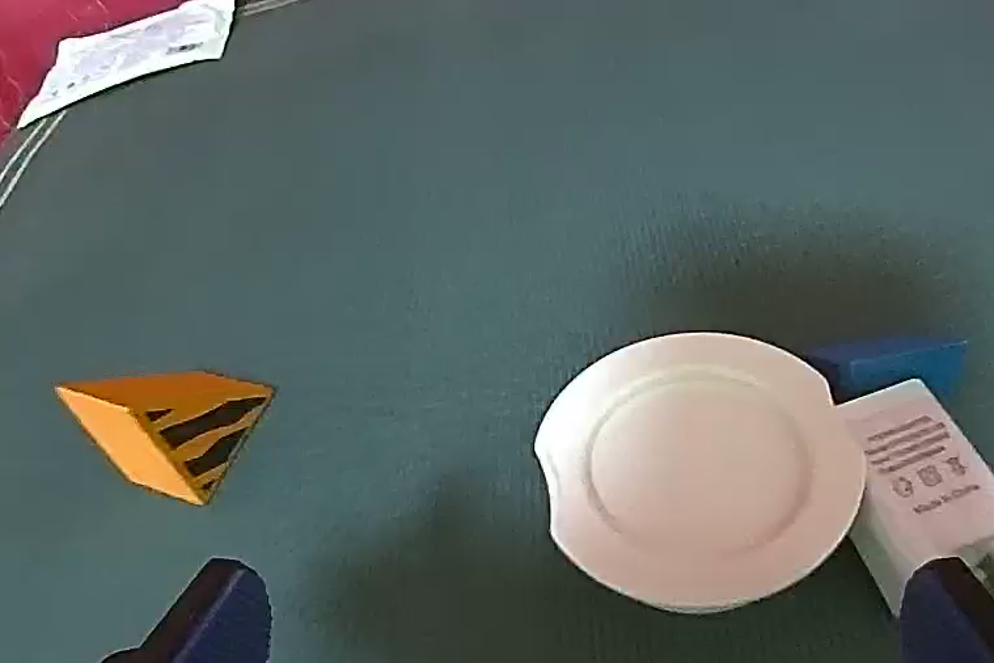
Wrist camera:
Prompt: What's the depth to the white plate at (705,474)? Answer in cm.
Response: 15.6

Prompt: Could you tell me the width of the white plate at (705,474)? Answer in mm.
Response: 61

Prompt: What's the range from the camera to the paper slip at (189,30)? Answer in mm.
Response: 424

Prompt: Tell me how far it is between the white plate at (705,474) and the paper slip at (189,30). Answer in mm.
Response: 435

